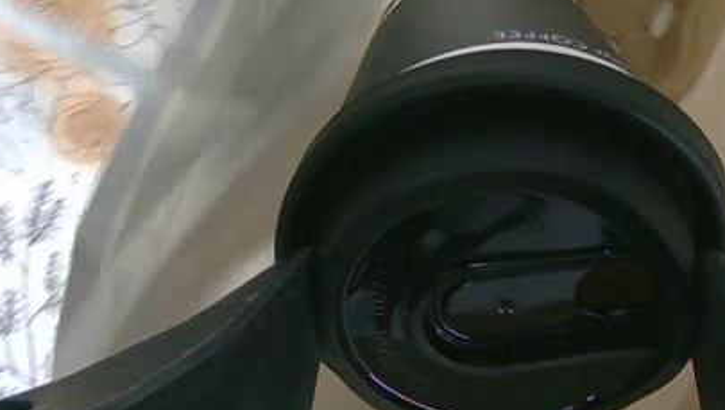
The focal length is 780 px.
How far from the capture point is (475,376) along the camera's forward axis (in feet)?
0.461

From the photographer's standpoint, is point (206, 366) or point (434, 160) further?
point (434, 160)

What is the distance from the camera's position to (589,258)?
0.416ft

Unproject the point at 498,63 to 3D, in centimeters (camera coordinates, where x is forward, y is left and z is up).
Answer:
(12.4, -2.2, 2.3)

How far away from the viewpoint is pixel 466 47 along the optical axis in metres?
0.133

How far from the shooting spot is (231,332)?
4.20 inches

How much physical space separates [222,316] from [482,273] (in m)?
0.044

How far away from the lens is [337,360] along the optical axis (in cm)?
14.2

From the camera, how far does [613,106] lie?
0.122 m

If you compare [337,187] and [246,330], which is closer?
[246,330]

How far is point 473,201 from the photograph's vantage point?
0.407 ft

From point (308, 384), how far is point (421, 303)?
2.5 cm

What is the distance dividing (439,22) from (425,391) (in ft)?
0.232

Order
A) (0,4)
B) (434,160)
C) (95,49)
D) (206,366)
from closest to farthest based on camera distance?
(206,366) < (434,160) < (0,4) < (95,49)

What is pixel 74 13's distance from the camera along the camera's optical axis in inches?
11.76

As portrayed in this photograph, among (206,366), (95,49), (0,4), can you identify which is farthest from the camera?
(95,49)

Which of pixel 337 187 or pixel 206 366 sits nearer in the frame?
pixel 206 366

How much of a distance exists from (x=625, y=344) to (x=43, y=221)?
0.819ft

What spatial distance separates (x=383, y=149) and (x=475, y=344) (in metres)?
0.039

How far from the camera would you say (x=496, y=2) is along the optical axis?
156 mm

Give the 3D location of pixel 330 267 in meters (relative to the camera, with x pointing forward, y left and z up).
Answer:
(0.132, 0.005, -0.010)

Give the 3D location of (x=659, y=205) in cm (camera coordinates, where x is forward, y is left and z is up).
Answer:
(12.2, -4.9, 0.0)
